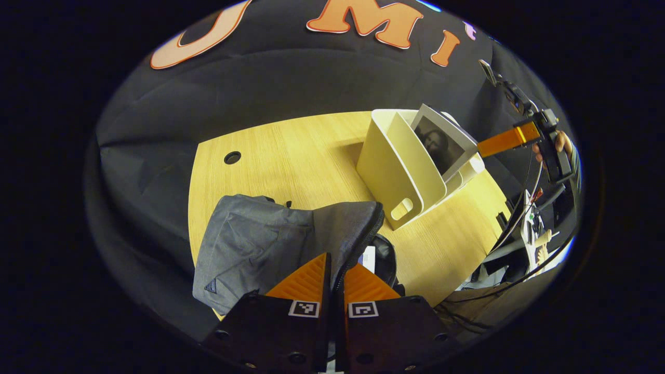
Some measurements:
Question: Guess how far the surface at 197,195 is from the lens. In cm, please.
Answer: approx. 35.2 cm

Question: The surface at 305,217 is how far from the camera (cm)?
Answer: approx. 33.5 cm

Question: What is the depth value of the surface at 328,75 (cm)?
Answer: approx. 39.7 cm

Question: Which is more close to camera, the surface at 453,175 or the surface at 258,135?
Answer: the surface at 453,175

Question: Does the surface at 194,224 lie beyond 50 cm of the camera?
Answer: no

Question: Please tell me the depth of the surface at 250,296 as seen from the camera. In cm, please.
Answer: approx. 6.3 cm

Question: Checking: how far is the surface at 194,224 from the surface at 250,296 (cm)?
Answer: approx. 38.9 cm

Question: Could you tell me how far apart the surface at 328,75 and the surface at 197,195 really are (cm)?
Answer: approx. 55.5 cm

